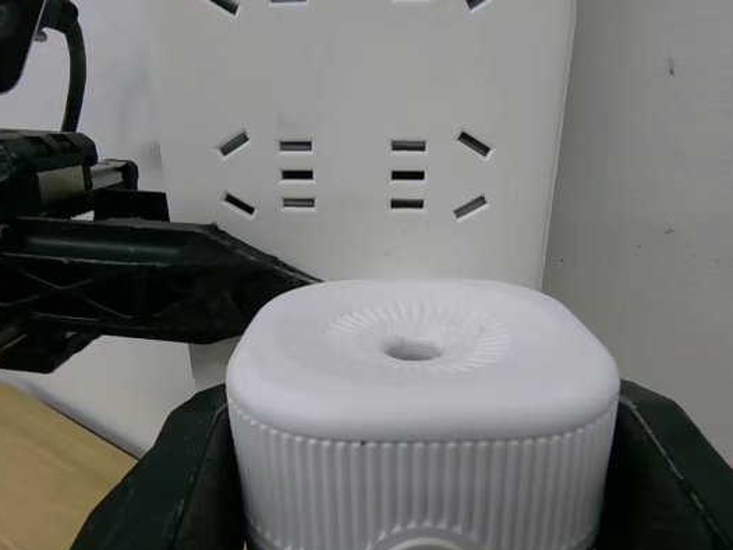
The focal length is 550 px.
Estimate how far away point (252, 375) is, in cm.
7.1
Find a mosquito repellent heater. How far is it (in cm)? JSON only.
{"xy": [420, 404], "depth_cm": 6.4}
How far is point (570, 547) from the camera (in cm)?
7.2
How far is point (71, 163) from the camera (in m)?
0.139
